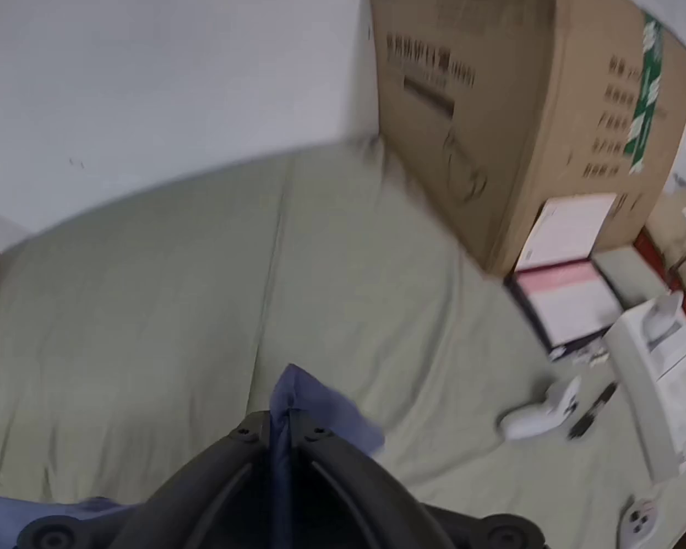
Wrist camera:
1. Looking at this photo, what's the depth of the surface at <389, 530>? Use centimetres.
Looks like 4.9 centimetres.
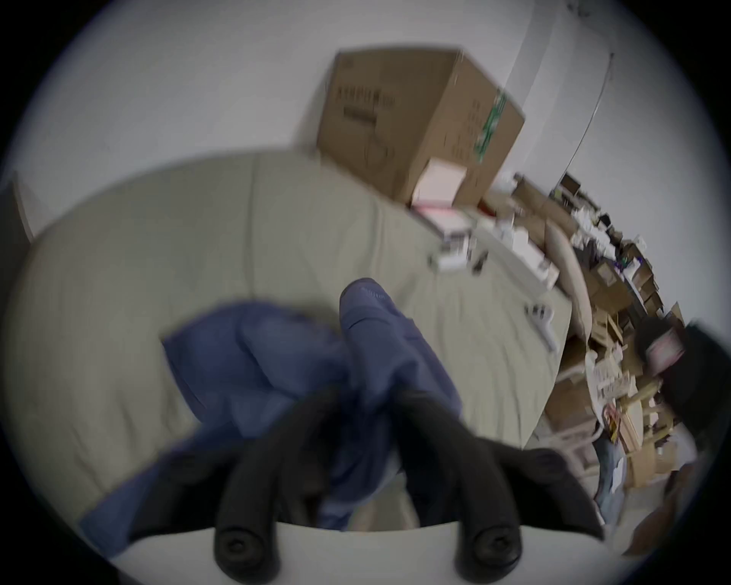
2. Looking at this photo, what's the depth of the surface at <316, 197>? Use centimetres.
Looks like 47.6 centimetres.
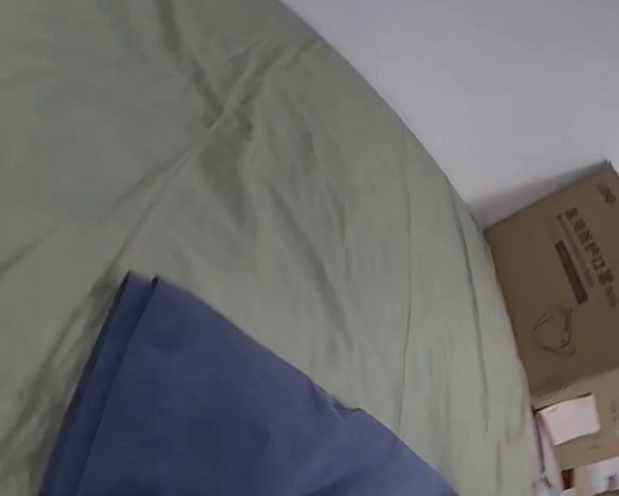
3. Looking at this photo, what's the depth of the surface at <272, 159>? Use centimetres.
Looks like 37.0 centimetres.
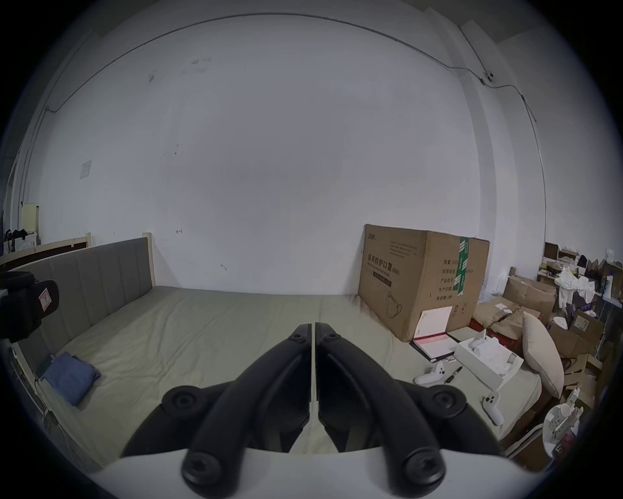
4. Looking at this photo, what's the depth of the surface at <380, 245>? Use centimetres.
Looks like 100.1 centimetres.
